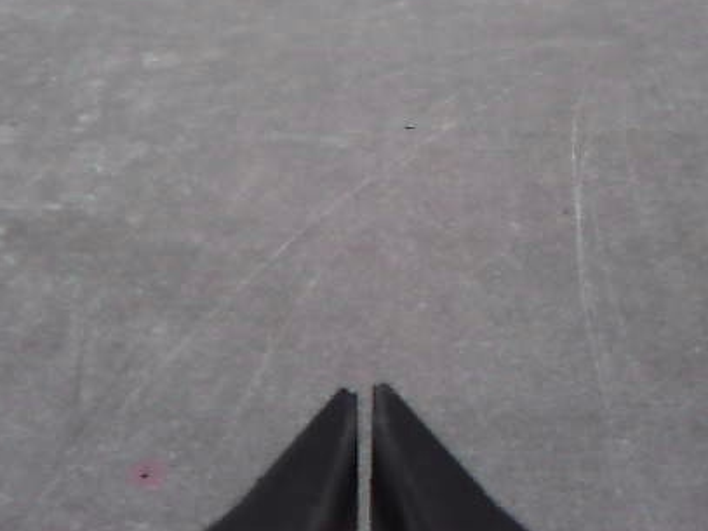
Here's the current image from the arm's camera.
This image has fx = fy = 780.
**How far off is the spot at pixel (207, 387) from whoever took this picture? Report lengths in cm. Leave out the unit.**
28.4

**Report the depth value at the spot at pixel (449, 56). Report lengths in cm. Leave out the unit.**
53.4

**Determine whether the spot at pixel (613, 150) is located at a distance greater than 20 cm from the camera. Reply YES or NO.**
YES

**I want the one farther from the camera, the spot at pixel (456, 114) or the spot at pixel (705, 366).**
spot at pixel (456, 114)

**Looking at this photo, what's the depth of the spot at pixel (91, 227)? Report lengths in cm. Leave out the unit.**
36.6

**Range to the spot at pixel (305, 91)? Report lengths in cm. Leave out the unit.**
48.8

**Now find how far the spot at pixel (91, 227) is from the spot at pixel (613, 150). Report lengths in cm. Leave out the unit.**
27.2

